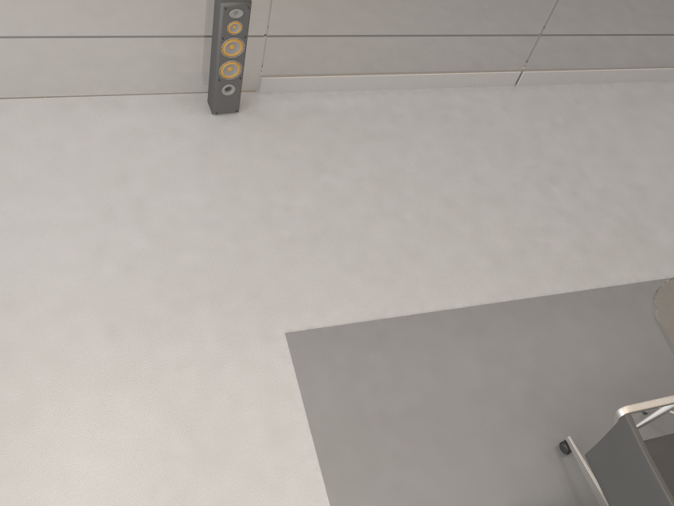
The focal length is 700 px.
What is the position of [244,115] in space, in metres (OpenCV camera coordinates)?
(-0.51, -0.76, 3.91)

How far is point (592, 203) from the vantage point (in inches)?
159

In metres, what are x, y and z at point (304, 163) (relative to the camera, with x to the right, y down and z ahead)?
(-0.17, -0.48, 3.78)

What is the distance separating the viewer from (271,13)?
3.63 m

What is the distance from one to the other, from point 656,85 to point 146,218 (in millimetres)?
3651

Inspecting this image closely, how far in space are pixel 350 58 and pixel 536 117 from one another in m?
1.27

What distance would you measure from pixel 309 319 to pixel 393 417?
22.7 inches

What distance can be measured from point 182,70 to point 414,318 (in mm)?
1818

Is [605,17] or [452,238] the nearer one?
[452,238]

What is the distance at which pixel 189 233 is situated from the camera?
335 cm

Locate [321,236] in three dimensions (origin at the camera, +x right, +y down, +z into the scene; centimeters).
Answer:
(-7, -8, 350)

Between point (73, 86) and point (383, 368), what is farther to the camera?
point (73, 86)

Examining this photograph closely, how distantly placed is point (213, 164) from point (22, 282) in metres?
1.11

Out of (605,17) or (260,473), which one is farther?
(605,17)

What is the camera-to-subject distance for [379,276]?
3422 millimetres

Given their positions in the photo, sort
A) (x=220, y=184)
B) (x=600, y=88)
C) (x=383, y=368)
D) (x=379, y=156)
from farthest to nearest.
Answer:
(x=600, y=88), (x=379, y=156), (x=220, y=184), (x=383, y=368)

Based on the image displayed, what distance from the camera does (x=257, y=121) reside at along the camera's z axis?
12.8 feet

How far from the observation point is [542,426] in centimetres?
310

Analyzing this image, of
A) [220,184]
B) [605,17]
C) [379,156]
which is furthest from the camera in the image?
[605,17]

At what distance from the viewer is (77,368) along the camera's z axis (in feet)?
9.32

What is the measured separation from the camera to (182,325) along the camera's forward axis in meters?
3.05

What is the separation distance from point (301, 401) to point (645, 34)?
3.34 m

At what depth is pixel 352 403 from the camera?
2.99 metres
